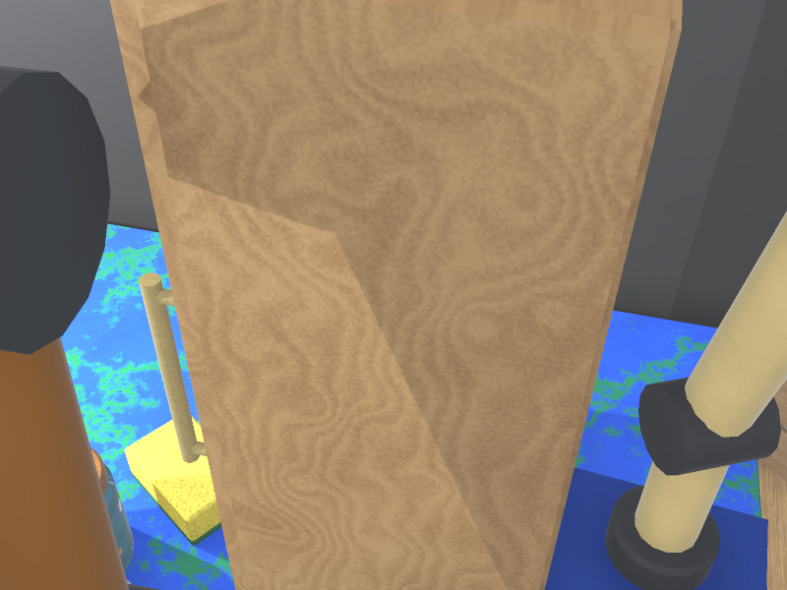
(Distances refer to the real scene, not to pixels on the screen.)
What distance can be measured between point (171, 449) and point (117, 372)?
0.150 m

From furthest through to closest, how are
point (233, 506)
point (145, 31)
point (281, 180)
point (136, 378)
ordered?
point (136, 378)
point (233, 506)
point (281, 180)
point (145, 31)

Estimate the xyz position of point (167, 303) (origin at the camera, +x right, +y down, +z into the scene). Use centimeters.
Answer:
(-11.5, 0.4, 44.3)

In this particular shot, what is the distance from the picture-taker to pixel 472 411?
0.387m

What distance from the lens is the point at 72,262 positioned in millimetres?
313

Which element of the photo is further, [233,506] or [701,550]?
[701,550]

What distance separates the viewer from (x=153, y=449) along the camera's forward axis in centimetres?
71.3

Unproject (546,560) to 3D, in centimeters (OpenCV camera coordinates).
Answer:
(8.1, 14.0, 45.9)

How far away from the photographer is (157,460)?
705mm

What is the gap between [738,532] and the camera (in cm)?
70.2

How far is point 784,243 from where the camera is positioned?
1.431 ft

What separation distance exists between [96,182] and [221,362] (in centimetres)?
11.7

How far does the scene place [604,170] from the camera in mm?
291

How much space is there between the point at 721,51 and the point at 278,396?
0.511 metres

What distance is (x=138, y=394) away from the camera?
2.646 ft

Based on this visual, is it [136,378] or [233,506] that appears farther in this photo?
[136,378]

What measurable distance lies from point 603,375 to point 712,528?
0.201m

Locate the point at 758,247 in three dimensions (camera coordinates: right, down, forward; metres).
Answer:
(0.350, -0.046, 0.831)

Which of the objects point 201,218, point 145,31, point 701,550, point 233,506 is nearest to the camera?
point 145,31

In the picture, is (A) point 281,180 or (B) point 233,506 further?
(B) point 233,506

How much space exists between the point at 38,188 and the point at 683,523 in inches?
20.02

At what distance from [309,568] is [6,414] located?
0.800 feet

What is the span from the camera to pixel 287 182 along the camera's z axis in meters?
0.329
